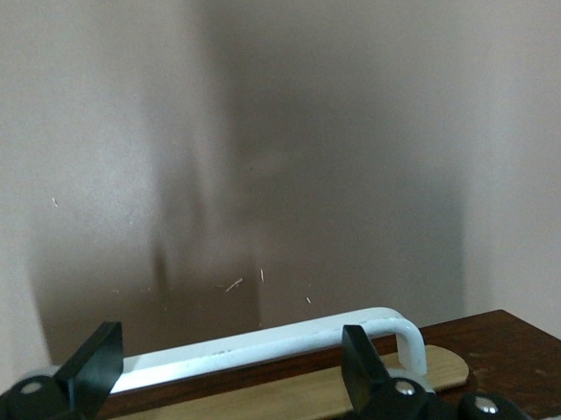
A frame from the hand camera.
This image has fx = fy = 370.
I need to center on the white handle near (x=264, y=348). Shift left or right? Right.
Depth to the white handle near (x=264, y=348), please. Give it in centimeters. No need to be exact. Approximately 16cm.
